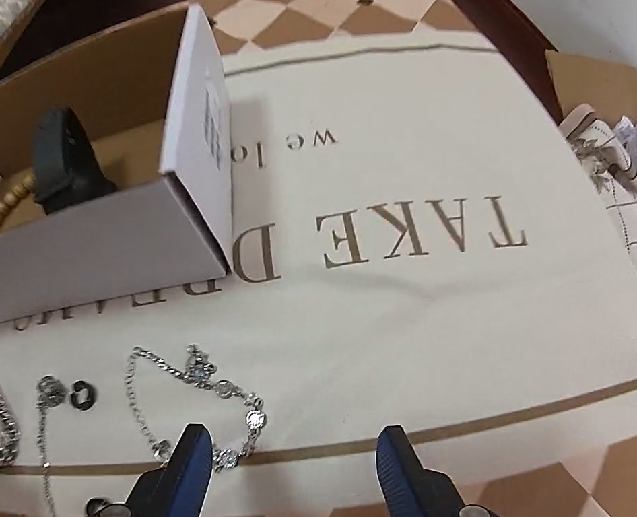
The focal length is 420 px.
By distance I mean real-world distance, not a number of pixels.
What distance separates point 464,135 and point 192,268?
15.4 cm

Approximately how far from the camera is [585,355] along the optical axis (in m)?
0.151

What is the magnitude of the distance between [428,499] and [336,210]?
0.446ft

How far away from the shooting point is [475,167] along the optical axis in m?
0.198

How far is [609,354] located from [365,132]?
0.529ft

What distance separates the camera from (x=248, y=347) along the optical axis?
0.164 metres

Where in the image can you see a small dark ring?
[84, 395]

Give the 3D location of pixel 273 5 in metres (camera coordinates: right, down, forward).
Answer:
(-0.032, -0.205, 0.287)

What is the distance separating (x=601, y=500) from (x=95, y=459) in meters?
0.220

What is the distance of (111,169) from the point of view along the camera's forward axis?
218 mm

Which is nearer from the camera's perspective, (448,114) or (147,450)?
(147,450)

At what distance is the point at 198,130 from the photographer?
0.149 m

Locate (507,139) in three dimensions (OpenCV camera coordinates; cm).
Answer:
(10.4, -6.9, 20.7)

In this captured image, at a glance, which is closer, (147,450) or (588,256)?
(147,450)

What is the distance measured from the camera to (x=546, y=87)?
87.8cm

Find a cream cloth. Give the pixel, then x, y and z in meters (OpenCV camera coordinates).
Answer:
(431, 330), at (0.046, 0.028, 0.161)

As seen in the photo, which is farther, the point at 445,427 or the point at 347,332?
the point at 347,332

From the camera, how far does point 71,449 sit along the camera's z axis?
147 millimetres

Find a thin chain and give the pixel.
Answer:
[43, 423]

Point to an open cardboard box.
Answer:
(40,269)

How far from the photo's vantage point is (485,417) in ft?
0.471
